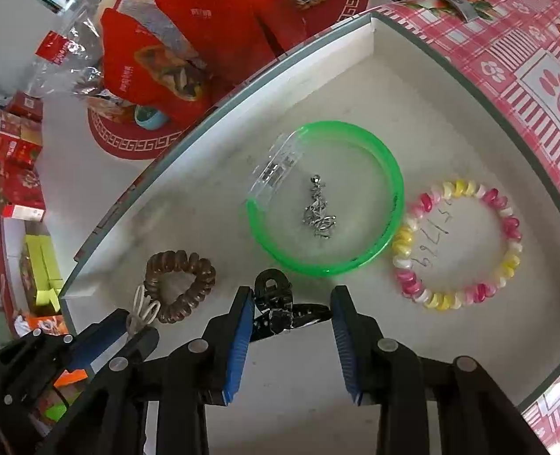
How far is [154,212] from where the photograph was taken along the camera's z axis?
0.521 feet

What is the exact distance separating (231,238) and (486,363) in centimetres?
15.9

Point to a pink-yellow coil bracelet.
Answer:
(457, 245)

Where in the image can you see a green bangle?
(324,199)

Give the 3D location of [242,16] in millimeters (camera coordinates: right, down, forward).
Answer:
(-44, -228, 227)

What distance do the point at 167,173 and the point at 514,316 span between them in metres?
0.205

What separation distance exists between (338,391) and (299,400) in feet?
0.074

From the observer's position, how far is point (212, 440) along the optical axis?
140 mm

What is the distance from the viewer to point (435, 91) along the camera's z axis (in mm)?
114

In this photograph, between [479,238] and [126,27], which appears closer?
[479,238]

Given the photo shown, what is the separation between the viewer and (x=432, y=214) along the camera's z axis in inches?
4.63

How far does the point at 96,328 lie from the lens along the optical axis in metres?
0.135

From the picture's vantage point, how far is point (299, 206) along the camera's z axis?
13.8 cm

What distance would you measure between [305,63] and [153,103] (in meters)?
0.290

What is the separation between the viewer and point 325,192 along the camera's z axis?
0.441ft

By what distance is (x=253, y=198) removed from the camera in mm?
135

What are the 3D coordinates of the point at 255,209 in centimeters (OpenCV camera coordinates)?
(-1.2, -0.9, 13.5)

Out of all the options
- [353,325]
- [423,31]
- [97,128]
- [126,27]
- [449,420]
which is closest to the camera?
[449,420]

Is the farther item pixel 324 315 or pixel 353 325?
pixel 324 315
